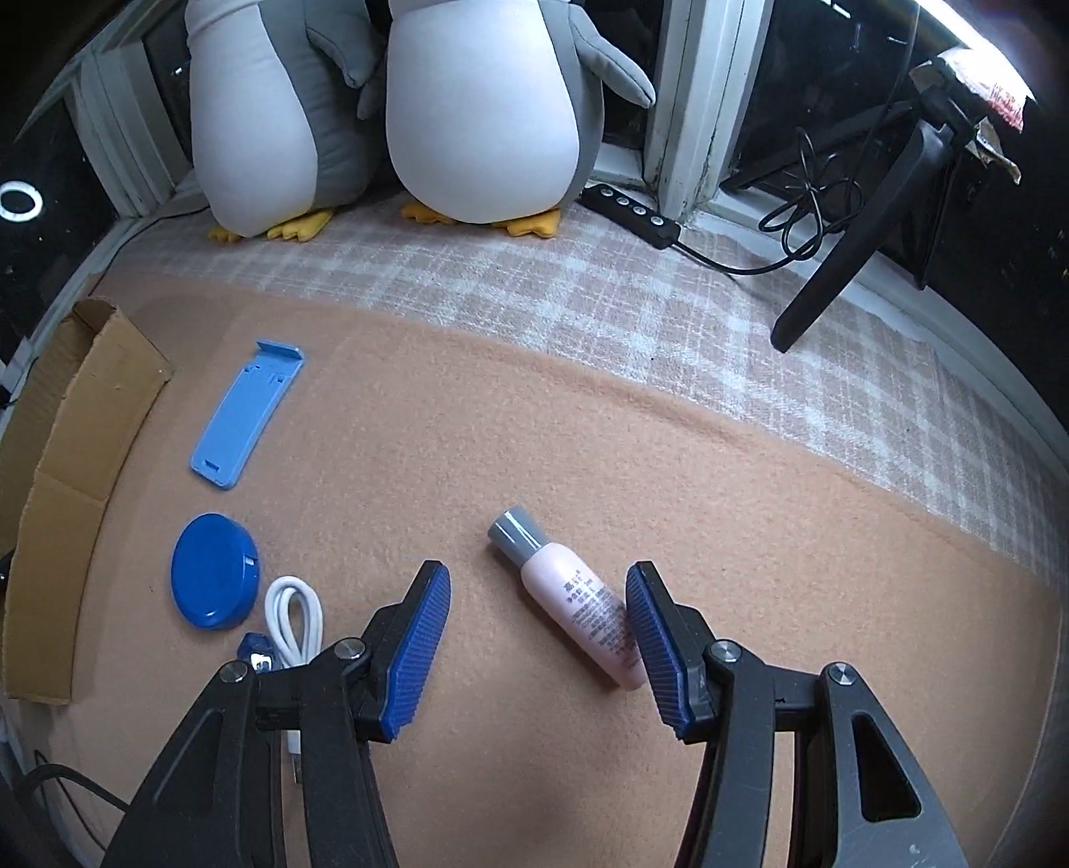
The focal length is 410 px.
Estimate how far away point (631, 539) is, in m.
0.145
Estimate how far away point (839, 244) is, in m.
0.137
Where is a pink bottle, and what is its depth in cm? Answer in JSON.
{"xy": [554, 573], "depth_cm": 12.3}
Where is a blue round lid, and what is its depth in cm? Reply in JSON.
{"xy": [213, 561], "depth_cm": 12.5}
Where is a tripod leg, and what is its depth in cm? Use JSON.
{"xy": [792, 320], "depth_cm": 17.2}
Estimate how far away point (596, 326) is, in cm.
18.7
